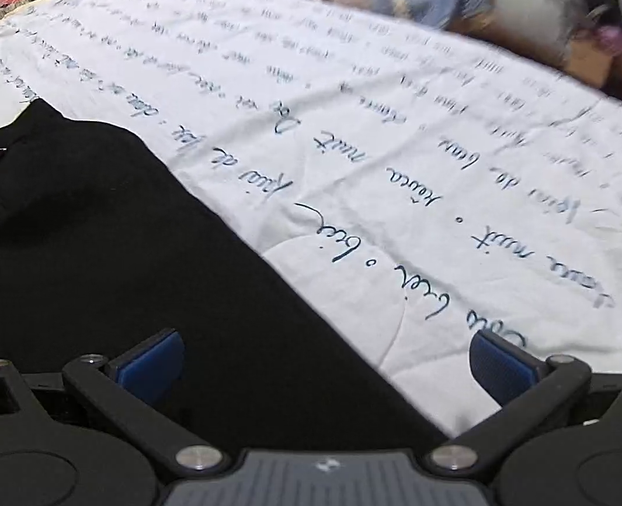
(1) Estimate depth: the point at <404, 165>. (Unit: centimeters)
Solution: approx. 29.9 centimeters
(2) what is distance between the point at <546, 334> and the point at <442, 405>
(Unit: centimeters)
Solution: approx. 7.1 centimeters
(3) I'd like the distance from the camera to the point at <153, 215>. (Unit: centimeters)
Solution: approx. 23.8 centimeters
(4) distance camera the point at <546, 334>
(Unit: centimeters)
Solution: approx. 19.6 centimeters
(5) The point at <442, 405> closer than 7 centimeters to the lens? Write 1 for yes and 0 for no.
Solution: 0
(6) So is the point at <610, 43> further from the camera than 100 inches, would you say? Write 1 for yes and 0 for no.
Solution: 0
